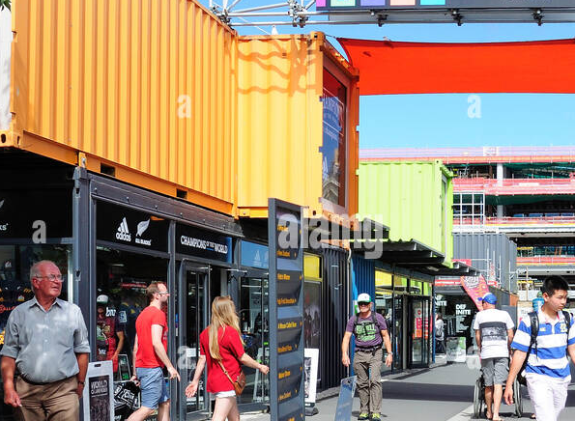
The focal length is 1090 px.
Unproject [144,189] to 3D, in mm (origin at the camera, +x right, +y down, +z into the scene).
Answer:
(-1672, -238, 12897)

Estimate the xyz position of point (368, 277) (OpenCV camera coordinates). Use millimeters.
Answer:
(1897, 1569, 25381)

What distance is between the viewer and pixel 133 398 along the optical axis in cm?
1237

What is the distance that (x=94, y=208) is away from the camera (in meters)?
11.5

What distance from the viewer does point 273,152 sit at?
16561 mm

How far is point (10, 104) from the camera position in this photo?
9.89 metres

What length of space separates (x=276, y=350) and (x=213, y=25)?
950 cm

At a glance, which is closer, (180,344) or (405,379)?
(180,344)

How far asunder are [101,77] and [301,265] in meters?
4.59

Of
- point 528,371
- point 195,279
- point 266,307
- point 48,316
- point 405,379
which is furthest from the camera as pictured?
point 405,379

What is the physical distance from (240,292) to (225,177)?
1.88 m

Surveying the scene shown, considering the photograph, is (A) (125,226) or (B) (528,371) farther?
(A) (125,226)

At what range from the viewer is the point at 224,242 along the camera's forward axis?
16042mm

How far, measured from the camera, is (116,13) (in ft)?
40.1

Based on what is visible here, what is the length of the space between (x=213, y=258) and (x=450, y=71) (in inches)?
211

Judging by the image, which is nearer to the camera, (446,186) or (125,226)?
(125,226)

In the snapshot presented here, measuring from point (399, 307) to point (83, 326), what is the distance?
22.9 metres

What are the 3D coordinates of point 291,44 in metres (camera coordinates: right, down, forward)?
(0.06, -2.48, 16.57)

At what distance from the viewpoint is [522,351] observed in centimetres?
1018

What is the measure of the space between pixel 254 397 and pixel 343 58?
235 inches

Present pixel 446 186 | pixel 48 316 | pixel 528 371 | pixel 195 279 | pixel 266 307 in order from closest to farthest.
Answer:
pixel 48 316 < pixel 528 371 < pixel 195 279 < pixel 266 307 < pixel 446 186

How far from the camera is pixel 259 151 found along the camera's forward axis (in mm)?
16555

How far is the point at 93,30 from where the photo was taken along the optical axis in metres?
11.6
